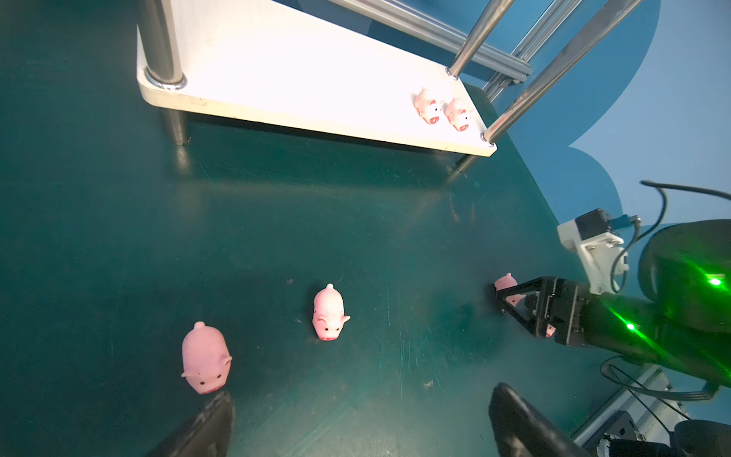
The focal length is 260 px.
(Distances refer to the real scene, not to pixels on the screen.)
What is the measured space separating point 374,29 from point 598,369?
0.69m

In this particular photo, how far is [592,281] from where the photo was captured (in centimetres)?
28.9

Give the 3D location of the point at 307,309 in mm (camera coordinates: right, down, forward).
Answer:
(-54, 57, 264)

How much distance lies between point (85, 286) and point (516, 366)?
47.7cm

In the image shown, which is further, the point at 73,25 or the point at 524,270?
the point at 524,270

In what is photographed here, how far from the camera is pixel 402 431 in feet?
0.84

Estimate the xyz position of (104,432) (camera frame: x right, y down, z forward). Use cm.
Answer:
(-17.4, 11.5, 17.2)

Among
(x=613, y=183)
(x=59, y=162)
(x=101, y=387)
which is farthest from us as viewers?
(x=613, y=183)

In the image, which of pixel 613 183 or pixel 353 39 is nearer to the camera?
pixel 353 39

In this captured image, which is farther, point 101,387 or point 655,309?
point 655,309

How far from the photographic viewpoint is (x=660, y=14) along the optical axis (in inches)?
18.31

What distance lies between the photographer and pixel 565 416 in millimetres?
360

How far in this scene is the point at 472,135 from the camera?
429 millimetres

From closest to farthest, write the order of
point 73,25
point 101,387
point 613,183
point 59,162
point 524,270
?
point 101,387 → point 59,162 → point 73,25 → point 524,270 → point 613,183

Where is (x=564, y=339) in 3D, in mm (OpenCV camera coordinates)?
(217, 89, 272)

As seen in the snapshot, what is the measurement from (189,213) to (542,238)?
61.4 centimetres

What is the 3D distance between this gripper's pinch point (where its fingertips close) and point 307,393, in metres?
0.16

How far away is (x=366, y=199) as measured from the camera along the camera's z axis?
14.10 inches

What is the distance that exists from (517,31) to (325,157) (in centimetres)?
61.5

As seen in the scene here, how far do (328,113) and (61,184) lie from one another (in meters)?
0.25

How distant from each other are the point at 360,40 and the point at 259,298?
0.39 metres

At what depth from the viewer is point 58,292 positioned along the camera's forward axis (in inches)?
7.49

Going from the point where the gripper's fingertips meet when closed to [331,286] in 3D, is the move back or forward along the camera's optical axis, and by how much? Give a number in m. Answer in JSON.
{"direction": "forward", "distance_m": 0.168}

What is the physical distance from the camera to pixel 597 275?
0.29 meters

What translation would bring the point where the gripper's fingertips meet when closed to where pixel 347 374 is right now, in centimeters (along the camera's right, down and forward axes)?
(-1.2, 6.5, 16.2)

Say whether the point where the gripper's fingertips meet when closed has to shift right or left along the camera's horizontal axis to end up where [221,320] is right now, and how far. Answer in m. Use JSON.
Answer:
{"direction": "left", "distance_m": 0.122}

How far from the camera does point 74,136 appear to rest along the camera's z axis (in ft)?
0.77
